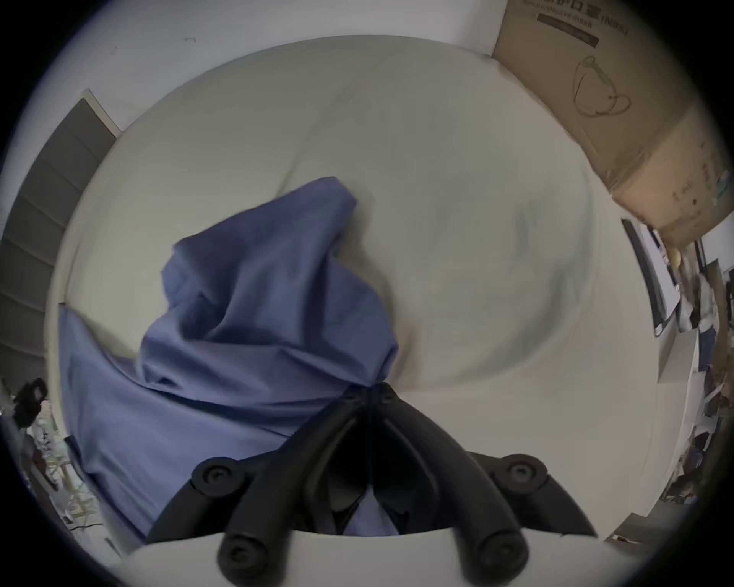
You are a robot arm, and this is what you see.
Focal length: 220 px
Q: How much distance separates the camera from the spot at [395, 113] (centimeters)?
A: 15.6
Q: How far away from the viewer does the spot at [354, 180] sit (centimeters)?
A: 13.1
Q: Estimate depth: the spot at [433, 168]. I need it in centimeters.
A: 13.5
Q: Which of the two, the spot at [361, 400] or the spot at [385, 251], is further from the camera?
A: spot at [385, 251]
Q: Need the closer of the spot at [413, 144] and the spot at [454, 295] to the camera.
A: spot at [454, 295]
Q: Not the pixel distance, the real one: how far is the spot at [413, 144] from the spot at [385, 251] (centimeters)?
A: 10.0
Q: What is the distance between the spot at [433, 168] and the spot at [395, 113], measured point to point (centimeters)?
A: 8.3
